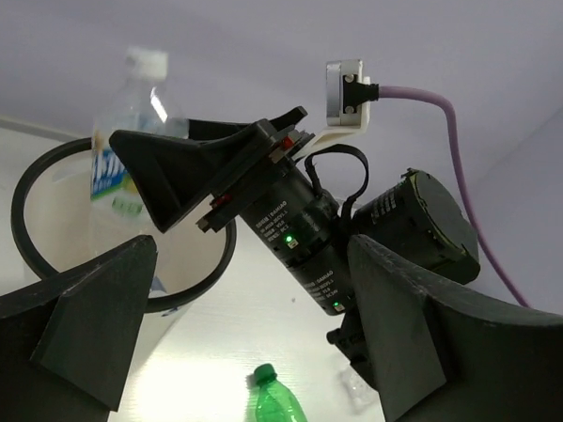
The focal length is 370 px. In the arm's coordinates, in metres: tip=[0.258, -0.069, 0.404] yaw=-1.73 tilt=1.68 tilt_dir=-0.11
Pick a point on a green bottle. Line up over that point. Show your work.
Green bottle: pixel (277, 402)
Spot straight below the gripper: below the image
Offset right in the image: about 0.191 m
Offset up in the image: about 0.069 m
Image right, in the arm's axes = (cos(yaw), sin(yaw)) = (cos(-1.73), sin(-1.73)) = (-0.159, -0.987)
Image up, in the arm's axes = (-sin(yaw), cos(yaw)) = (0.987, -0.159)
Move = offset right * image right + offset up * image up = 0.191 * (-0.159, -0.987) + 0.069 * (0.987, -0.159) = (0.038, -0.199) m
New position = tip + move = (0.258, -0.069) + (0.038, -0.199) = (0.296, -0.268) m
Distance to move = sqrt(0.038^2 + (-0.199)^2) = 0.203 m
Already lined up (within 0.02 m)? 0.203 >= 0.02, so no
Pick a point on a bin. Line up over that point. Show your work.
Bin: pixel (192, 262)
Spot straight below the gripper: below the image
Offset right in the image: about 0.014 m
Offset up in the image: about 0.123 m
Image right, in the arm's axes = (cos(yaw), sin(yaw)) = (cos(-1.73), sin(-1.73)) = (-0.159, -0.987)
Image up, in the arm's axes = (-sin(yaw), cos(yaw)) = (0.987, -0.159)
Move = offset right * image right + offset up * image up = 0.014 * (-0.159, -0.987) + 0.123 * (0.987, -0.159) = (0.119, -0.033) m
New position = tip + move = (0.258, -0.069) + (0.119, -0.033) = (0.377, -0.102) m
Distance to move = sqrt(0.119^2 + (-0.033)^2) = 0.123 m
Already lined up (within 0.02 m)? 0.123 >= 0.02, so no
